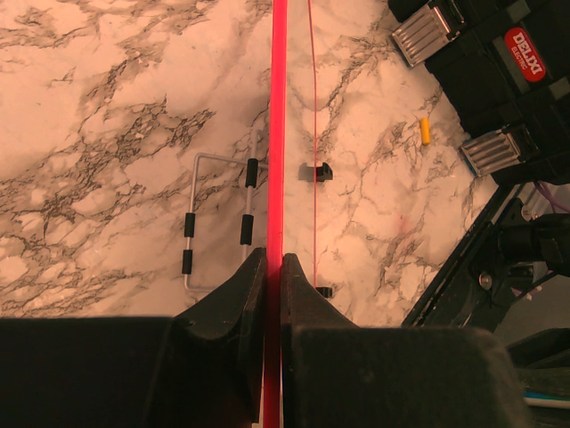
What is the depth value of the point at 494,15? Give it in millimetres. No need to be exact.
458
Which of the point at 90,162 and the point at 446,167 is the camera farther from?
point at 446,167
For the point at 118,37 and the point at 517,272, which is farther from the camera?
point at 517,272
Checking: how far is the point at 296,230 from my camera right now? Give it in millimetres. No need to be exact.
438
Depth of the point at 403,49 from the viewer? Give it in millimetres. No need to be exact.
558
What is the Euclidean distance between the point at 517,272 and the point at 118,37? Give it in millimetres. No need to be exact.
694
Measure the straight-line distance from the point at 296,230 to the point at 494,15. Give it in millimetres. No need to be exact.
389
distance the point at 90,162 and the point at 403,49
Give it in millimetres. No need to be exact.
488
